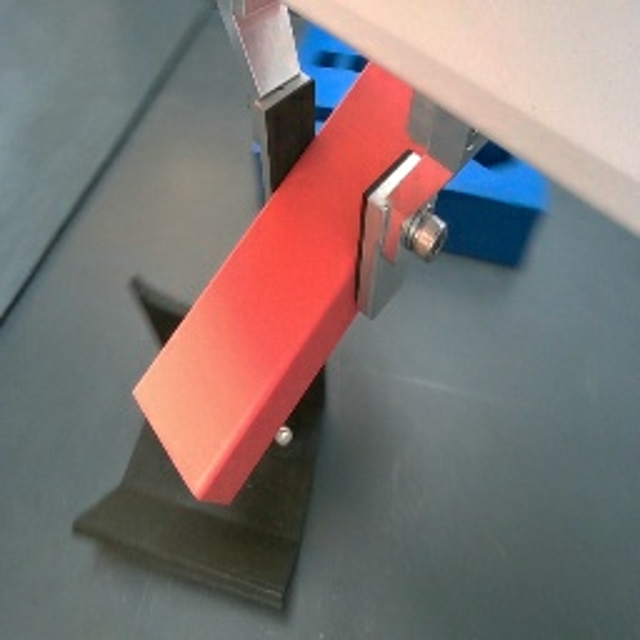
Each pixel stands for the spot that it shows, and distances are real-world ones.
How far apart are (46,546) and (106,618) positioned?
2.20 inches

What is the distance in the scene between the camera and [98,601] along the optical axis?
0.227m

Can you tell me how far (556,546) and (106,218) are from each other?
0.408 meters

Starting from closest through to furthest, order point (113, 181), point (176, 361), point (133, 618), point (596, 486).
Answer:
point (176, 361), point (133, 618), point (596, 486), point (113, 181)

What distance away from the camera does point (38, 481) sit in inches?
10.22

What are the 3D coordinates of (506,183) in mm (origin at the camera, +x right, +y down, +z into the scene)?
(147, -78, 295)

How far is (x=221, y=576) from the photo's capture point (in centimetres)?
19.6

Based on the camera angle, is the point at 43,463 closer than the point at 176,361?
No

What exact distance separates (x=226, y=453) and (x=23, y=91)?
1.287 feet

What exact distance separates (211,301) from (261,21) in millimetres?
72

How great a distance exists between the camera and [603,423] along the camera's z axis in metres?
0.260

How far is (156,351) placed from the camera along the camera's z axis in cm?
30.1

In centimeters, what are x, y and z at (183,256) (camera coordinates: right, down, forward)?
(-11.4, -4.2, 34.4)

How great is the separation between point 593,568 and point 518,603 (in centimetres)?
4.8

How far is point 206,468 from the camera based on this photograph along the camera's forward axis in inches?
4.92

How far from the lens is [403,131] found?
141 mm

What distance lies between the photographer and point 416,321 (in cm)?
30.4

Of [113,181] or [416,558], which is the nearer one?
[416,558]

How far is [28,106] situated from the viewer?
36.2 centimetres

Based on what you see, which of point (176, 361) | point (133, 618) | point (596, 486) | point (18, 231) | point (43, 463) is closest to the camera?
point (176, 361)

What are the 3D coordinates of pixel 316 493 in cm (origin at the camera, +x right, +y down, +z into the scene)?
(0.2, 8.3, 24.9)

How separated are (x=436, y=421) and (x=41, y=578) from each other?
25.9cm
